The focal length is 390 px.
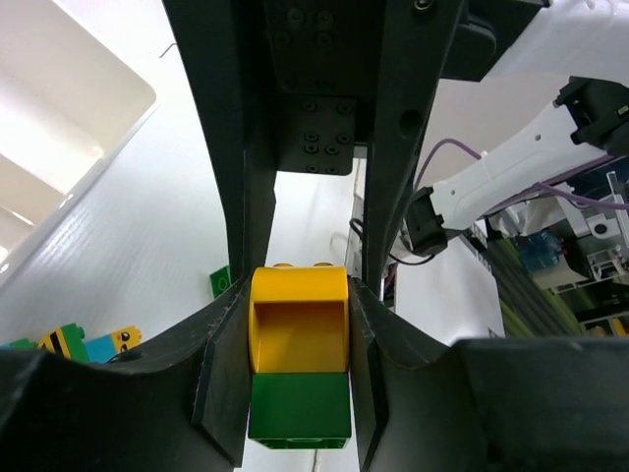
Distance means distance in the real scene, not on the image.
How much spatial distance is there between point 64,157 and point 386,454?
0.375m

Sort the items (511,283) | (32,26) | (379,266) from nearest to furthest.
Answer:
(379,266) → (32,26) → (511,283)

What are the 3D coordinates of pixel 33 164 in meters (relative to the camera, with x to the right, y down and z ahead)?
(-0.237, -0.060, 0.318)

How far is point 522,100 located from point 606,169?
0.644 ft

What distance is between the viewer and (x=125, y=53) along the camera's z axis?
0.438 m

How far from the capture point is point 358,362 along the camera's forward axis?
4.16 inches

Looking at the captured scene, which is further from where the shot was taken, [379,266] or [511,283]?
[511,283]

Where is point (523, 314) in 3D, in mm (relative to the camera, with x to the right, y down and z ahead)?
(2176, 825, 4055)

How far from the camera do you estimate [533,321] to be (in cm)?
418.3

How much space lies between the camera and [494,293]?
1.073 meters

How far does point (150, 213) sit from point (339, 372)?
321 mm

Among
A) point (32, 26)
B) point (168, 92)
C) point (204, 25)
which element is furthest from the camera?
point (168, 92)

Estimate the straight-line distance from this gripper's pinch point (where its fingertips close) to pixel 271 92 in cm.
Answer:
7.7

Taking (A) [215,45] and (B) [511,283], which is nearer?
(A) [215,45]

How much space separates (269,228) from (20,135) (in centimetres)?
27.8

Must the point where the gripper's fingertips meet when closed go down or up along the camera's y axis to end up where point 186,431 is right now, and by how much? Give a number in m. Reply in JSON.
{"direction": "down", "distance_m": 0.017}

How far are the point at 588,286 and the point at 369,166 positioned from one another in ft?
21.193

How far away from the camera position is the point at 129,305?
33.4 cm

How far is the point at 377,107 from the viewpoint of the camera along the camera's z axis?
125 mm

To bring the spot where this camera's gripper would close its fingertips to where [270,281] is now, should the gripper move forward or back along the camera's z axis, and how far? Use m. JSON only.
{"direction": "back", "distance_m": 0.019}

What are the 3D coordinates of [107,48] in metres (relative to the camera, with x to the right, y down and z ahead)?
(-0.170, -0.151, 0.307)

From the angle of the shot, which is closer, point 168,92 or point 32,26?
point 32,26

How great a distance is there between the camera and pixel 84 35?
0.990 feet

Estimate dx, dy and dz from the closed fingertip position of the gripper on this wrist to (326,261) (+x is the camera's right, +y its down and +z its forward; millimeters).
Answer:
(19, 18, 418)

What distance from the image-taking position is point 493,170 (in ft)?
1.503

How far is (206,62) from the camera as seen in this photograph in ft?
0.402

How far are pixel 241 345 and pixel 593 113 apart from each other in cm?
41.8
